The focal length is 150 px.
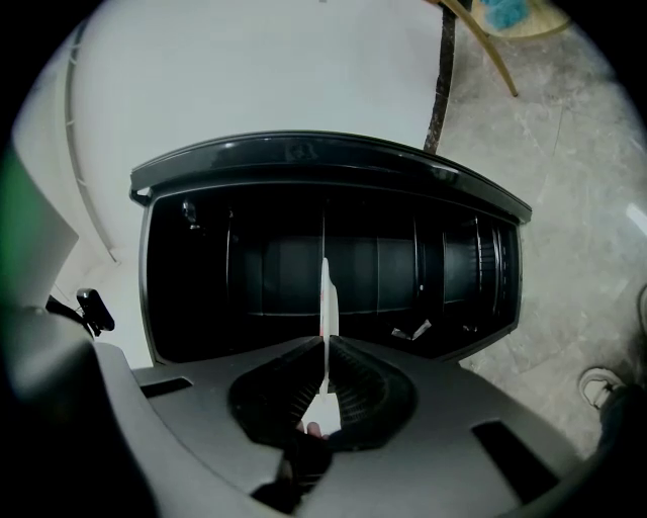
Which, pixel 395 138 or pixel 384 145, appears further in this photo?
pixel 395 138

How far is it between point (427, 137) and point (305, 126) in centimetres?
73.2

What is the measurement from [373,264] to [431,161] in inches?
16.95

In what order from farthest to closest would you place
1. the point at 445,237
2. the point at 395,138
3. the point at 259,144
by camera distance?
the point at 395,138 > the point at 445,237 > the point at 259,144

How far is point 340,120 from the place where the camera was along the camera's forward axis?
0.631m

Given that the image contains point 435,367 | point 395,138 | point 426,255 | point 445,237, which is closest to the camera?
point 435,367

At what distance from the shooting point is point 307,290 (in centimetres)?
55.6

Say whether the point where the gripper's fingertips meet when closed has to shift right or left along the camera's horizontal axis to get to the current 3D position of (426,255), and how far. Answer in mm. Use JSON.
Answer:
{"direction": "right", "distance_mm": 438}

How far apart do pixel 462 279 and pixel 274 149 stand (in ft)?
2.683

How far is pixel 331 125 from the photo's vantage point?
0.644 metres

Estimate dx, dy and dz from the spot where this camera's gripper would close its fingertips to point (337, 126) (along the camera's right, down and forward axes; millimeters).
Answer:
(69, -751, 543)

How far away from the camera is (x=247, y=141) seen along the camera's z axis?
176 millimetres

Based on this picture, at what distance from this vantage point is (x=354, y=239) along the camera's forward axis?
58.8 centimetres

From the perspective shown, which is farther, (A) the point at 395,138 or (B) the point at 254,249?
(A) the point at 395,138

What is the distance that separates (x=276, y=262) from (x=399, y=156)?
0.492 m

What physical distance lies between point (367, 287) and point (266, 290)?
388mm

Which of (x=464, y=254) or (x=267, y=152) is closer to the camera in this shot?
(x=267, y=152)

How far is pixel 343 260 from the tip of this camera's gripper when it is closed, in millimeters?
481

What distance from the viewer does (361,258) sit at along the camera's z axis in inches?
23.11

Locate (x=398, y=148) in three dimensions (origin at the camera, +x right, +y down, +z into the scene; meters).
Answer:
(0.117, -0.177, 0.196)

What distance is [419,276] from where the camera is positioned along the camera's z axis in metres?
0.608

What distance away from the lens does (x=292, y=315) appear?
0.543m

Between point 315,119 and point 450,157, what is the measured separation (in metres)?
0.789

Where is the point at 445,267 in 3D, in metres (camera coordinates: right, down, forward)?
(0.445, 0.028, 0.480)

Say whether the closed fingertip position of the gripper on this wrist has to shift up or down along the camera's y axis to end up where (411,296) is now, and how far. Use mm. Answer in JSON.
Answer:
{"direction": "down", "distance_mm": 109}

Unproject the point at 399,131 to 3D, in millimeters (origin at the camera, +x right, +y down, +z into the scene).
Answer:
(428, -741, 669)

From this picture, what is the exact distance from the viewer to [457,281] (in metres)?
0.541
